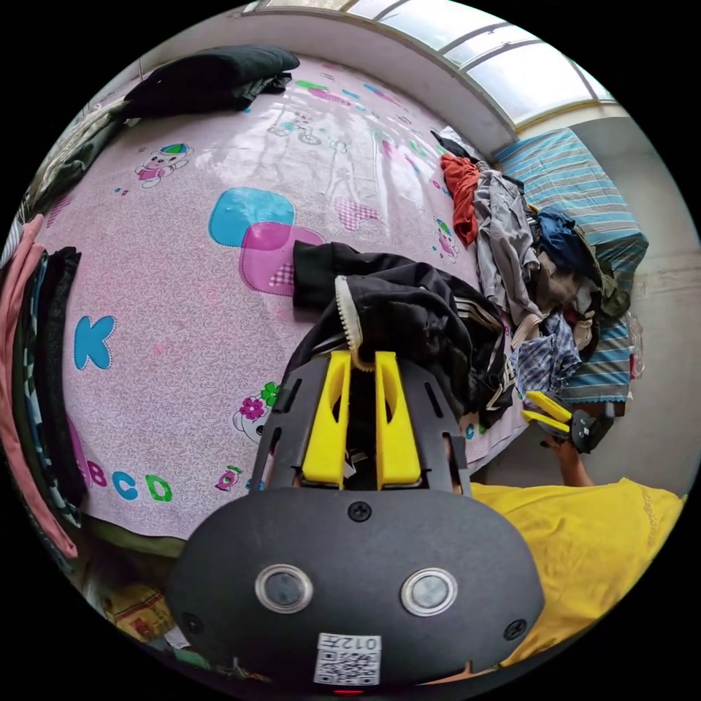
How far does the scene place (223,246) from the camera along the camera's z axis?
23.2 cm

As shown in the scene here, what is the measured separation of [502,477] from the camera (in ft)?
5.30

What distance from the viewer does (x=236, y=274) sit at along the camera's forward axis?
0.791 feet

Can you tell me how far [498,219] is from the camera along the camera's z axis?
50.3 centimetres

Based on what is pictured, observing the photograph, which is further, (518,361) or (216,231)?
(518,361)

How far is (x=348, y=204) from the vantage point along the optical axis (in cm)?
33.4

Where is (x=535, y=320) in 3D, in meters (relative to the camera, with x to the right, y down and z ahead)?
(0.704, -0.141, 0.598)

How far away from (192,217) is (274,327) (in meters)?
0.22

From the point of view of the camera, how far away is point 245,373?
243mm

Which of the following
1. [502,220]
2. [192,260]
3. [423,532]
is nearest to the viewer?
[423,532]

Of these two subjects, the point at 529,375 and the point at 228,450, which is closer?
the point at 228,450

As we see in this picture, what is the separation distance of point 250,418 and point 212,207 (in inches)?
12.64

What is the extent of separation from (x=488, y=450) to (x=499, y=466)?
189.5 cm

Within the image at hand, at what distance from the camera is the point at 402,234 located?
1.286 feet

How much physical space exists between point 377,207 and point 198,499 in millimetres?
601

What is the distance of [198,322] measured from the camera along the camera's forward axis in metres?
0.22

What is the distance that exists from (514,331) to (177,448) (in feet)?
3.34

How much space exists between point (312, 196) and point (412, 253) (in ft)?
0.77

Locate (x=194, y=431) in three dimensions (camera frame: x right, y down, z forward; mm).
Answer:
(-200, 94, 203)

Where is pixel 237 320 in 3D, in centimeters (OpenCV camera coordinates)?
(-15.2, -4.8, 24.2)

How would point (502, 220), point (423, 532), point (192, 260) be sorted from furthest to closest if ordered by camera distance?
point (502, 220)
point (192, 260)
point (423, 532)

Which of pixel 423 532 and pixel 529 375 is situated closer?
pixel 423 532

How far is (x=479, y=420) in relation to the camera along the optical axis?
0.48 m
